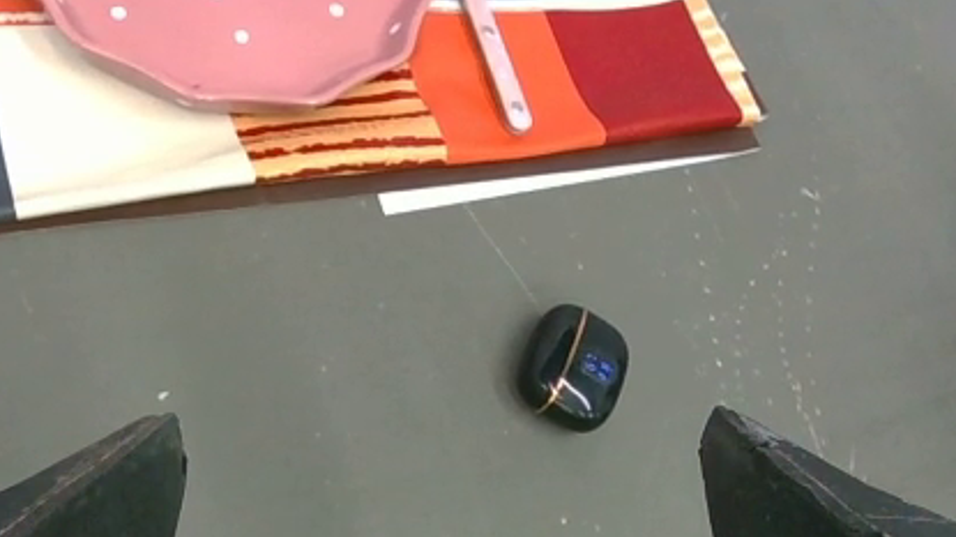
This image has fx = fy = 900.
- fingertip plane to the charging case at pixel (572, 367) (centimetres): 14.7
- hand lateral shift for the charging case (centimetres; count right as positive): 5.6
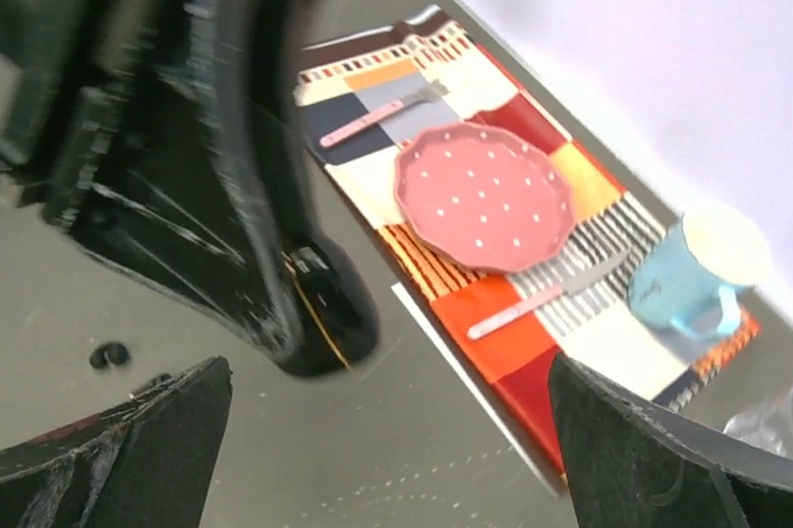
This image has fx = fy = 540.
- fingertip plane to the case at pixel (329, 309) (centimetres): 3.0
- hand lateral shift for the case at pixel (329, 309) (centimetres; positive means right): -2.1
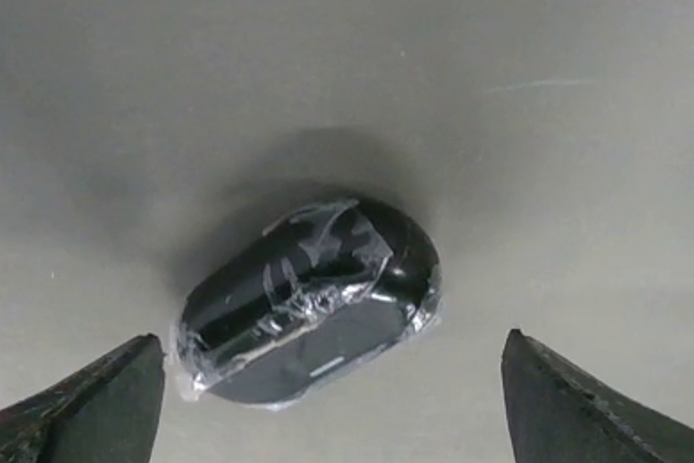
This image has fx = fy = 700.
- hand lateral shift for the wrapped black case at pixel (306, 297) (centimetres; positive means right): -0.5
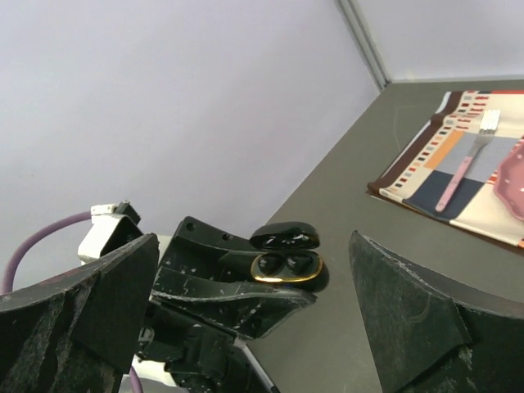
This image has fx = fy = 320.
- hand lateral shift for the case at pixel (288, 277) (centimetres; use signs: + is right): 2.2
